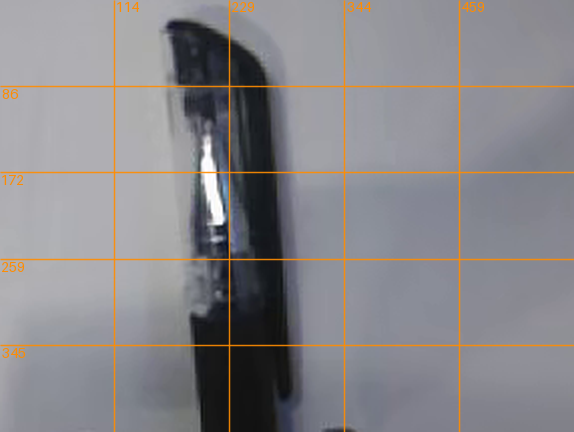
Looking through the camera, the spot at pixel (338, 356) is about 5 inches away.
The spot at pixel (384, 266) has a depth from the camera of 5 inches.
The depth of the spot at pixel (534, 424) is 6 inches.
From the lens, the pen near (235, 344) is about 5 inches away.
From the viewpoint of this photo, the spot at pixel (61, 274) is 5 inches away.
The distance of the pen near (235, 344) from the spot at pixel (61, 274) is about 1 inch.
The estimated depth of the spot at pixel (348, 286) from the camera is 5 inches.
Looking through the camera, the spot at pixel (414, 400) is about 6 inches away.
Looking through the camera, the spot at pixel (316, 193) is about 5 inches away.
